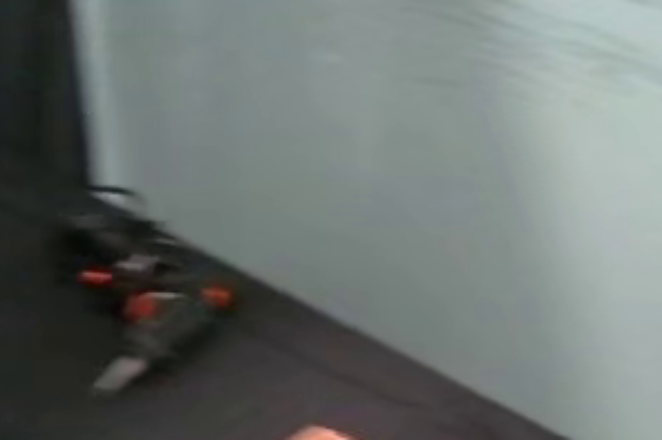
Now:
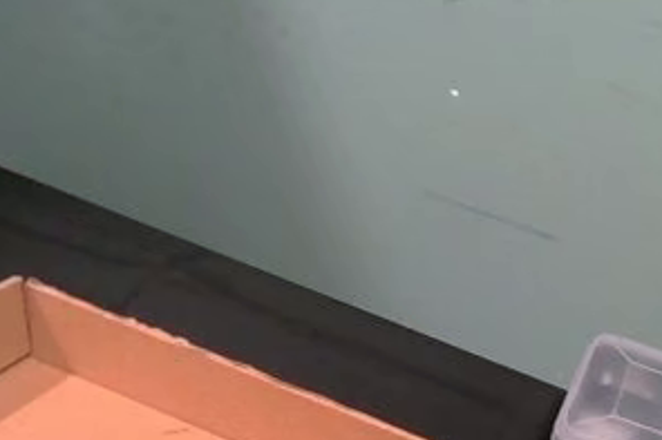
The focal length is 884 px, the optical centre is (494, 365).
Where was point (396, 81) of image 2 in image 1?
[650, 220]
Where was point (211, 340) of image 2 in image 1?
out of view
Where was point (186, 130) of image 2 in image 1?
[437, 250]
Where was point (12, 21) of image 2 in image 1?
[292, 143]
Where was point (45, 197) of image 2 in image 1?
[331, 331]
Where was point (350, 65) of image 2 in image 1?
[604, 202]
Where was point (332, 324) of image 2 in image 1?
out of view
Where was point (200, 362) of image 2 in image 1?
out of view
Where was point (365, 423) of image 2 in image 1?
out of view
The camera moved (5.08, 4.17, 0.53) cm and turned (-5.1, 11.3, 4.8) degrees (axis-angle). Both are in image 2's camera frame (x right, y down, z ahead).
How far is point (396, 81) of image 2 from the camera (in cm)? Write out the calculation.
In image 1: (650, 220)
Lens distortion: small
With the camera's turn undone = (650, 220) rotated by (5.1, -11.3, -4.8) degrees = (459, 135)
Parallax in x = 459 − 396 = 63 px
Pixels from centre = 459 − 494 = -35 px
Depth = (focal length × move right − pixels from centre × move ahead) / parallax = (884 × 5.08 − (-35) × 0.53) / 63 = (4490.72 − (-18.55)) / 63 = 4509.27 / 63 = 71.6 cm
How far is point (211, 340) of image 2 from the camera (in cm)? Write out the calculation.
In image 1: out of view, so can't triangulate
Depth by eye ≈ 43.4 cm
